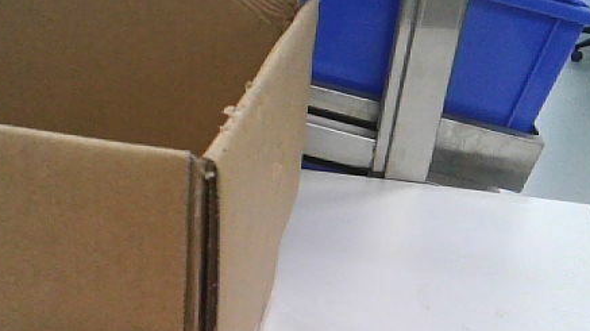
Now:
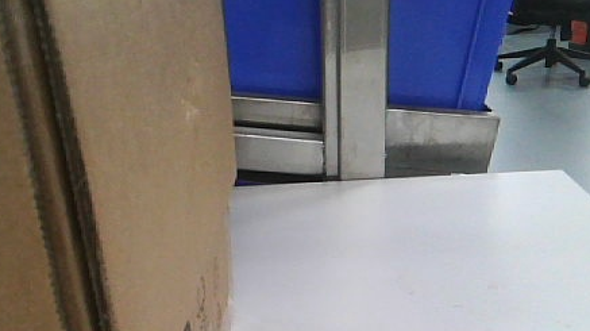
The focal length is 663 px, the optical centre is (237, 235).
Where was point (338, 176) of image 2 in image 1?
[383, 173]
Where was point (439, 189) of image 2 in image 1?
[473, 205]
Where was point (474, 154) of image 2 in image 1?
[514, 172]
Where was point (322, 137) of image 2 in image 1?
[375, 135]
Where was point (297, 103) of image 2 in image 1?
[358, 98]
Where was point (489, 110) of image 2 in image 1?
[536, 132]
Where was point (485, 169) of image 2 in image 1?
[521, 186]
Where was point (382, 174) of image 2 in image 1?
[424, 179]
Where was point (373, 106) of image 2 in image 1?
[428, 117]
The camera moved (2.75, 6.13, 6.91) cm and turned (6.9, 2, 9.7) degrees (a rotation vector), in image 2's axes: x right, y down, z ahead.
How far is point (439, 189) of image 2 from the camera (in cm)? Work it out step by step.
Match in image 1: (473, 205)
Lens distortion: small
Without the rotation = (473, 205) rotated by (-6.9, -2, -9.7) degrees = (445, 248)
Disparity in y = 248 - 189 = 59 px
Pixels from centre = 248 - 235 = 13 px
Depth = (focal length · move down - pixels from centre · move ahead) / disparity = (663 · 6.13 - 13 · 6.91) / 59 = (4064.19 - 89.83) / 59 = 3974.36 / 59 = 67.4 cm
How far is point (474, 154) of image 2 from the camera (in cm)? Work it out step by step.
Match in image 1: (514, 172)
Lens distortion: small
Without the rotation = (514, 172) rotated by (-6.9, -2, -9.7) degrees = (478, 209)
Disparity in y = 209 - 154 = 55 px
Pixels from centre = 209 - 235 = -26 px
Depth = (focal length · move down - pixels from centre · move ahead) / disparity = (663 · 6.13 - (-26) · 6.91) / 55 = (4064.19 - (-179.66)) / 55 = 4243.85 / 55 = 77.2 cm
